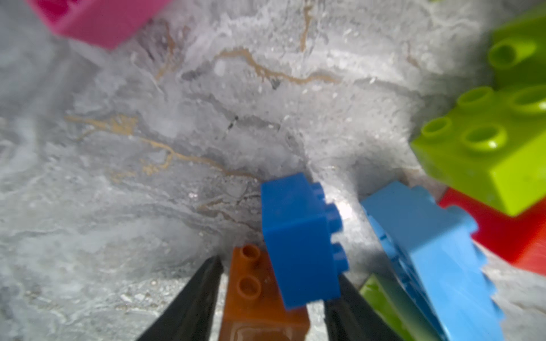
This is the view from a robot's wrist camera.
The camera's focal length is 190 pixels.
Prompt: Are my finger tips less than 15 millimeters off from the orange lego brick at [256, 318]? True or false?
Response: false

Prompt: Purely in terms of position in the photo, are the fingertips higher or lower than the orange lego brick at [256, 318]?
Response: higher

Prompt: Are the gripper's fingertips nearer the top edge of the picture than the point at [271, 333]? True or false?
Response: true

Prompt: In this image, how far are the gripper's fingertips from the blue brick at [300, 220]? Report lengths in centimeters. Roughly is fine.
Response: 5

